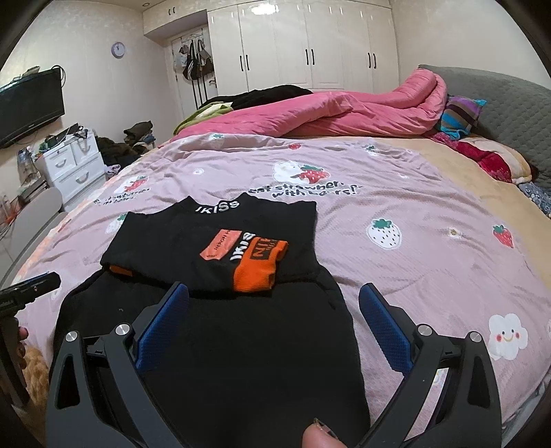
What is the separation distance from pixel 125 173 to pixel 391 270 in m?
1.058

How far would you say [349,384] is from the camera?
132 millimetres

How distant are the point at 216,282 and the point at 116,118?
8.508ft

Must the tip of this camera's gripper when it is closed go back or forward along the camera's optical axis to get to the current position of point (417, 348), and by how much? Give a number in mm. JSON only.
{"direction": "back", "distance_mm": 74}

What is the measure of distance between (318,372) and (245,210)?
12.21 inches

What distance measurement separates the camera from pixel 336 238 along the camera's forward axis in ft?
1.057

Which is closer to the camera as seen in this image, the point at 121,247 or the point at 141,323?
the point at 141,323

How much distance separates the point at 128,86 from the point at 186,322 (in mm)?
2958

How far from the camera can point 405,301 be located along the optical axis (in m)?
0.203

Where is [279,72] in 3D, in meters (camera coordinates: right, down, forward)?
(0.063, -1.873, 2.087)

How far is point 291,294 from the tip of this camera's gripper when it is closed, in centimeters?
12.1

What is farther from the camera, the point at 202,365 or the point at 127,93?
the point at 127,93

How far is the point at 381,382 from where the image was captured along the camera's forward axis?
4.99 inches

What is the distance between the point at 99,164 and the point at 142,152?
0.617 m

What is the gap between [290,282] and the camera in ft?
0.848

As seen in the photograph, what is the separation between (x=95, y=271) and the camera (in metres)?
0.289

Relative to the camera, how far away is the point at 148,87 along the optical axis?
2115 millimetres

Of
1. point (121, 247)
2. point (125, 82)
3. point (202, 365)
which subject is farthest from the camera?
point (125, 82)

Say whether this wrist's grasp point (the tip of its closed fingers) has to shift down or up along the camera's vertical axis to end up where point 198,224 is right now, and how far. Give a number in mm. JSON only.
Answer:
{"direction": "up", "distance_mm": 40}

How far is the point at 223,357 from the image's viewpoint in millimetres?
170

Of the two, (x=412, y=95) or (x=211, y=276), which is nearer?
(x=211, y=276)

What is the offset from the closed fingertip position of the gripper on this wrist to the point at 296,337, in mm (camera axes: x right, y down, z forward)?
(21, 70, 52)

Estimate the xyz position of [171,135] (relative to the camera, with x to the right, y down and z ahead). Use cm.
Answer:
(-165.6, -146.5, 291.4)

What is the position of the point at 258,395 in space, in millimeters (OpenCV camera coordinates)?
(-13, 146, 139)

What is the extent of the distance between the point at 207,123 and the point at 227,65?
73.13 inches

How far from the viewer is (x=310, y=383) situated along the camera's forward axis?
141 mm

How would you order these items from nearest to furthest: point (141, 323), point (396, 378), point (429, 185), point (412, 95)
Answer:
1. point (141, 323)
2. point (396, 378)
3. point (429, 185)
4. point (412, 95)
